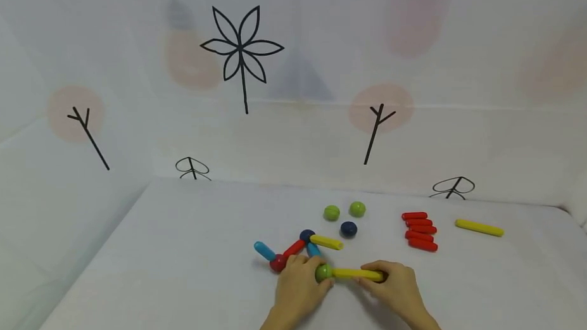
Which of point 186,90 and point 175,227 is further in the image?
point 175,227

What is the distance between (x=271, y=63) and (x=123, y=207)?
50.4 cm

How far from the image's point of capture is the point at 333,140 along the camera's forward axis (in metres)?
0.627

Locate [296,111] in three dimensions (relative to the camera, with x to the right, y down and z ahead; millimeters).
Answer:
(6, -117, 582)

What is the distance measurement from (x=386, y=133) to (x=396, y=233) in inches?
9.11

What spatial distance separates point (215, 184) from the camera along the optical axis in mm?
765

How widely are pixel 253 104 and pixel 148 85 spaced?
212 millimetres

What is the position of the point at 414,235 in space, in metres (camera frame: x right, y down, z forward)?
(0.247, 0.160, 0.629)

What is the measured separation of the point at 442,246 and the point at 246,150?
18.20 inches

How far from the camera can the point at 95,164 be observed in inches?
23.88

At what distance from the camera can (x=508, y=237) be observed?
0.631 metres

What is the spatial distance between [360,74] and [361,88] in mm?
29

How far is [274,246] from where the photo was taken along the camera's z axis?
2.142ft

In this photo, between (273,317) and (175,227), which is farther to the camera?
(175,227)

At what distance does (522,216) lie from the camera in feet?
2.258

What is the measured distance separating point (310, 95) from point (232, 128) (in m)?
0.188

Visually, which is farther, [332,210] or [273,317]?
[332,210]

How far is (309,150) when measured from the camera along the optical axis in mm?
653

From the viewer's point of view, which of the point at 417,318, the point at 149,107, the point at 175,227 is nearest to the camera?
the point at 417,318

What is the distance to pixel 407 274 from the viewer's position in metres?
0.474

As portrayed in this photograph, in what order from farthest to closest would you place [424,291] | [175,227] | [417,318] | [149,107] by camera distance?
1. [175,227]
2. [149,107]
3. [424,291]
4. [417,318]

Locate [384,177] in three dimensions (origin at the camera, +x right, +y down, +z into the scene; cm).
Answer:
(20.8, 3.0, 69.8)

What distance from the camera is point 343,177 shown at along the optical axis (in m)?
0.710
